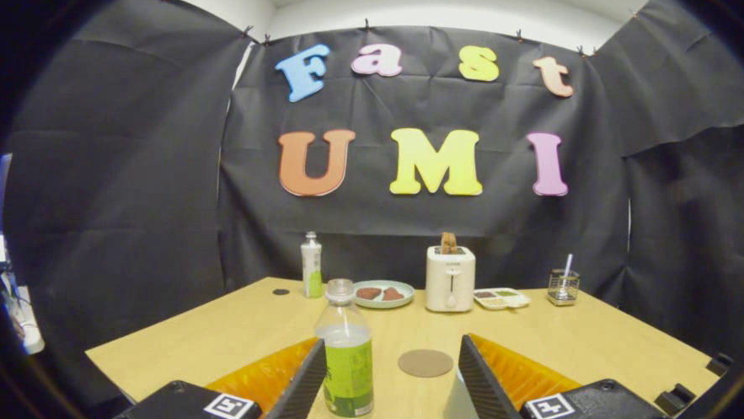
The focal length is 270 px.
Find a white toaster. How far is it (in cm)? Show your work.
Pixel: (452, 267)
Edges: (426, 279), (474, 279)
Apparent size = 474 - 426 = 48 px
Real size ≈ 12.7 cm
Depth = focal length * real size / apparent size = 270 * 12.7 / 48 = 71.4 cm
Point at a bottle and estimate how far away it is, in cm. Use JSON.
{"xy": [343, 330], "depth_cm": 25.1}
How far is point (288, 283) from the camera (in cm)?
93.8
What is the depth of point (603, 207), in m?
0.943
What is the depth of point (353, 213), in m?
1.031
